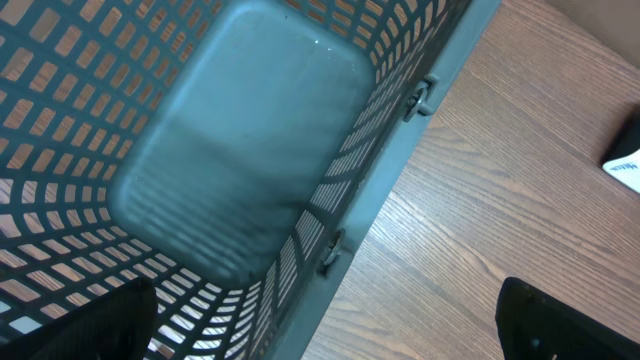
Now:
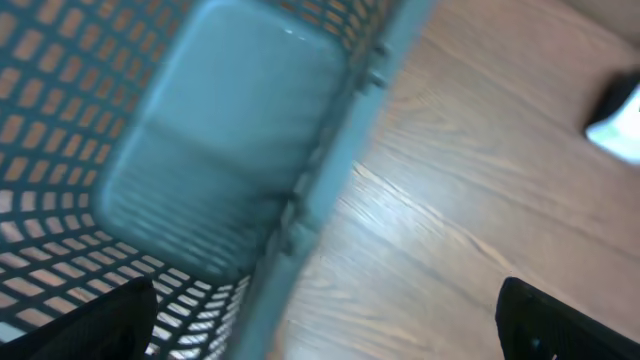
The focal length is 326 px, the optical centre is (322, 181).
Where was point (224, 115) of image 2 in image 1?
[246, 119]
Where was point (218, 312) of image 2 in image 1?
[230, 318]
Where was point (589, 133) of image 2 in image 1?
[607, 167]
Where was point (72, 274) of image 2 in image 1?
[90, 269]
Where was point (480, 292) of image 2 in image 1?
[486, 314]
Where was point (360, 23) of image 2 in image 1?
[391, 40]
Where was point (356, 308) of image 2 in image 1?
[362, 321]
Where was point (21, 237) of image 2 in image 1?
[42, 229]
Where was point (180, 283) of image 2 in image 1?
[192, 284]
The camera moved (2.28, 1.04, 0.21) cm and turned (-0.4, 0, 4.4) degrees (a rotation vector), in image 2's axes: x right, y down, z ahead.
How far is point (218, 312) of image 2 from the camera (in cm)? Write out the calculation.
Match in image 1: (230, 318)
Lens distortion: small
Without the rotation = (230, 318) rotated by (0.4, 0, -4.4) degrees = (241, 322)
Disparity in x = 241 − 218 = 23 px
Pixels from centre = 241 − 322 = -81 px
Depth = (focal length × move right − pixels from centre × move ahead) / disparity = (326 × 2.28 − (-81) × 0.21) / 23 = (743.28 − (-17.01)) / 23 = 760.29 / 23 = 33.1 cm
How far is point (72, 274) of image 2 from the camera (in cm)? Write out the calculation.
Match in image 1: (90, 269)
Lens distortion: small
Without the rotation = (90, 269) rotated by (0.4, 0, -4.4) degrees = (98, 284)
Disparity in x = 98 − 72 = 26 px
Pixels from centre = 98 − 322 = -224 px
Depth = (focal length × move right − pixels from centre × move ahead) / disparity = (326 × 2.28 − (-224) × 0.21) / 26 = (743.28 − (-47.04)) / 26 = 790.32 / 26 = 30.4 cm
